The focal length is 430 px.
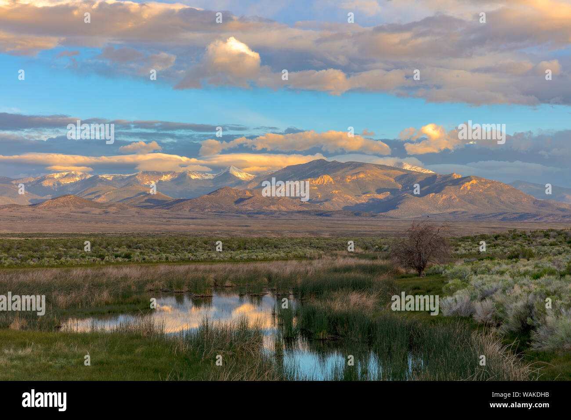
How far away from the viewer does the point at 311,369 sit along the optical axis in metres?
12.0

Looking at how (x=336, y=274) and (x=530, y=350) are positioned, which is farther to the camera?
(x=336, y=274)

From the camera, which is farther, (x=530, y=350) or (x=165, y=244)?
(x=165, y=244)

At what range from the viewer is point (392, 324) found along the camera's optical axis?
47.5 ft

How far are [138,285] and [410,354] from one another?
1763cm

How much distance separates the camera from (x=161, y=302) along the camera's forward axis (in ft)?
72.9

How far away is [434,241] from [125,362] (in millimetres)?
22074

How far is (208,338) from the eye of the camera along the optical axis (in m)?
13.2

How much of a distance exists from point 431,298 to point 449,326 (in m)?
5.55

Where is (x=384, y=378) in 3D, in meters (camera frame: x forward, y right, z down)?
(10.57, 2.44, 4.13)

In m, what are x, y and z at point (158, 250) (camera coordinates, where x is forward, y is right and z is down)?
(49.22, -14.51, 4.64)

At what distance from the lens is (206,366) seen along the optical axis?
1108 centimetres

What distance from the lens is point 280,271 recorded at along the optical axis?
30156 millimetres

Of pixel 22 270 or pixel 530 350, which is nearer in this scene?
pixel 530 350

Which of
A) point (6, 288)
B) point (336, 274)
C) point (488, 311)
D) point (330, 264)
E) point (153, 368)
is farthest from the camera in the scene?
point (330, 264)

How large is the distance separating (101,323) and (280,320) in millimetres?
7220

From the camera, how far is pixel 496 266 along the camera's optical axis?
915 inches

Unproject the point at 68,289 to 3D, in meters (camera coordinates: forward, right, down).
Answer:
(22.45, -11.28, 4.15)

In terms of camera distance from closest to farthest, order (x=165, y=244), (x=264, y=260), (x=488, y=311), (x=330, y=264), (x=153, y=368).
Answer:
1. (x=153, y=368)
2. (x=488, y=311)
3. (x=330, y=264)
4. (x=264, y=260)
5. (x=165, y=244)

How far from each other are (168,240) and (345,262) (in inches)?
1454

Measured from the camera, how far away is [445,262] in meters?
29.1

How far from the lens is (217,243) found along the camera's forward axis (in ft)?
176

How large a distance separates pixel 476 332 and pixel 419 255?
1546cm
